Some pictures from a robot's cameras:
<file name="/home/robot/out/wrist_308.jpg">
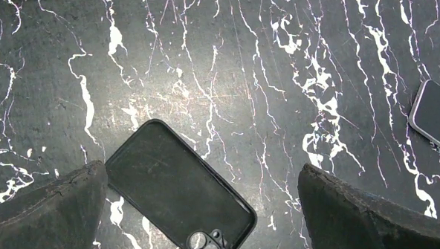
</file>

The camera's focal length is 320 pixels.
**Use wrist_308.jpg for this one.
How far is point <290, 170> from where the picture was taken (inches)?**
The distance from the camera to point <290, 170> is 13.9 inches.

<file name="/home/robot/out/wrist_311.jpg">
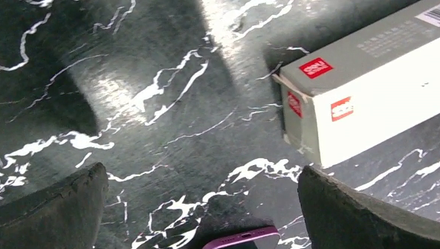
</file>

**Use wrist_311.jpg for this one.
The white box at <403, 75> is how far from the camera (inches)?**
Relative to the camera, the white box at <403, 75> sits at a depth of 6.1 inches.

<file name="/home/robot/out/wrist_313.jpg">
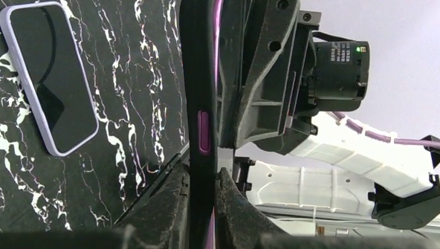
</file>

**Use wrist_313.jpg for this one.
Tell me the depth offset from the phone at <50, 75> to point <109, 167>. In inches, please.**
The difference in camera distance, point <109, 167> minus the phone at <50, 75>, is 4.2 inches.

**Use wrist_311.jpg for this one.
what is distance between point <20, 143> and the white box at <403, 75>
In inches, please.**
Straight-line distance, point <20, 143> to the white box at <403, 75>: 7.2 inches.

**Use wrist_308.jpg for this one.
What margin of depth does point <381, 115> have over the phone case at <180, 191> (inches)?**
The camera's distance to point <381, 115> is greater than its distance to the phone case at <180, 191> by 3.8 inches.

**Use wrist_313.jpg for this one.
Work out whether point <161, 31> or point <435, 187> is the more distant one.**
Depth comparison of point <161, 31> and point <435, 187>: the farther is point <161, 31>.

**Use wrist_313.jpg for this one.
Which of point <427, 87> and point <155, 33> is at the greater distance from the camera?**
Between point <155, 33> and point <427, 87>, the one that lies farther from the camera is point <427, 87>.

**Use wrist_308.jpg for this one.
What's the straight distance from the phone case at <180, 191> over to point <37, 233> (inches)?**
The 3D distance between the phone case at <180, 191> and point <37, 233> comes to 8.8 inches.

